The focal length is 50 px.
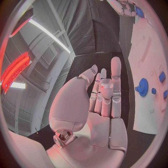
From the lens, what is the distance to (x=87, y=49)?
1.185 m

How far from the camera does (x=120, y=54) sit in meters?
0.877

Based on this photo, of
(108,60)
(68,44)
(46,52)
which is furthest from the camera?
(68,44)

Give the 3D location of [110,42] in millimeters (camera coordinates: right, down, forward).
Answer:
(599, -785, 857)

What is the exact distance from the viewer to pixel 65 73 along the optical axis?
4.388ft

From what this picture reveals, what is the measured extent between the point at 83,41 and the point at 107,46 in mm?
603

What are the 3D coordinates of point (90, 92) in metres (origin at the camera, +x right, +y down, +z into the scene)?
(0.085, 0.104, 0.756)

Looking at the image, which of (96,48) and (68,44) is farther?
(68,44)

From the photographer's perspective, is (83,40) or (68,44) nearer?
(83,40)

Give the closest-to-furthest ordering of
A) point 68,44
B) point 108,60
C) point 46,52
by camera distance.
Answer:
point 108,60 < point 46,52 < point 68,44

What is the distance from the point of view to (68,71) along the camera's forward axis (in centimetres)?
125.2

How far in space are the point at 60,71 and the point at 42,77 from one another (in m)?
0.688

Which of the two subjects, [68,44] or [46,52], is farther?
[68,44]

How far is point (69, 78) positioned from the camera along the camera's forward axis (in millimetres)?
1132

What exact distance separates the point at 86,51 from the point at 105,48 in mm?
525

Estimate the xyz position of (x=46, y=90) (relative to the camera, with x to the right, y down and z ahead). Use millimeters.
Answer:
(-1274, 151, 1279)

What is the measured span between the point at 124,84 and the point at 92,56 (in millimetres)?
911

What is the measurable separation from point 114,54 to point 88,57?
0.702m

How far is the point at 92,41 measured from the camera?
986 mm

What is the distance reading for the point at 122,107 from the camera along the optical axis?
55.4 centimetres

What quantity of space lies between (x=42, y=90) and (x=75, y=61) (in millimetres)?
1345

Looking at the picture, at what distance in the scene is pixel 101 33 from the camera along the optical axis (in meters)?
0.796

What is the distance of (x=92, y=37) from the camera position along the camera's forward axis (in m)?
0.924
